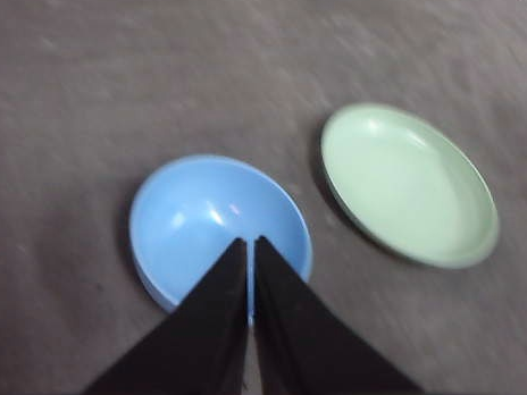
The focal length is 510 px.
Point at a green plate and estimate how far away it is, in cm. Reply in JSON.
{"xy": [410, 190], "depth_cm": 55.4}
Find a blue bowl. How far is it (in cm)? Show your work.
Location: (201, 202)
Opposite edges: (129, 229), (309, 239)
Span in the image = √((309 − 129)² + (239 − 229)²) = 180 px
True span ≈ 13.6 cm
Distance from the camera = focal length × true span ÷ span in the image = 510 × 13.6 ÷ 180 = 38.5 cm
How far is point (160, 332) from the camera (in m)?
0.081
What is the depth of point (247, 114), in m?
0.546
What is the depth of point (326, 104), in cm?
60.6
